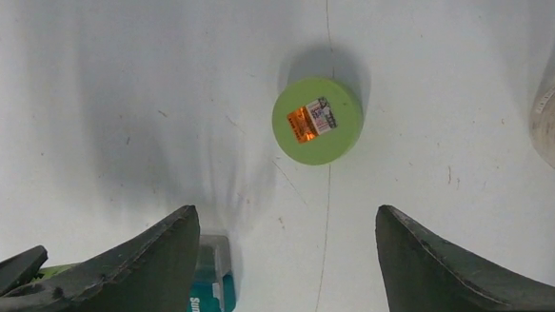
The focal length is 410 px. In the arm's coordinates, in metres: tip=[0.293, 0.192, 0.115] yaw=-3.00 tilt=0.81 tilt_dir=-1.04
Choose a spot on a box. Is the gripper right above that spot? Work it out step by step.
Box: at (210, 289)
Going straight down, the gripper lands at: (351, 172)
Error right in the picture ≈ -0.087 m
Error up in the picture ≈ -0.080 m
Picture right, in the arm's axes = (cos(yaw), sin(yaw)) = (cos(-3.00), sin(-3.00)) = (-0.990, -0.141)
Picture up, in the arm's axes = (-sin(yaw), cos(yaw)) = (0.141, -0.990)
Move = error right * picture right + error up * picture up = -0.087 * (-0.990, -0.141) + (-0.080) * (0.141, -0.990) = (0.075, 0.091) m
New position = tip + move = (0.293, 0.192) + (0.075, 0.091) = (0.368, 0.283) m
Length of the move = sqrt(0.075^2 + 0.091^2) = 0.118 m
Lined up (within 0.02 m)? 0.118 >= 0.02, so no
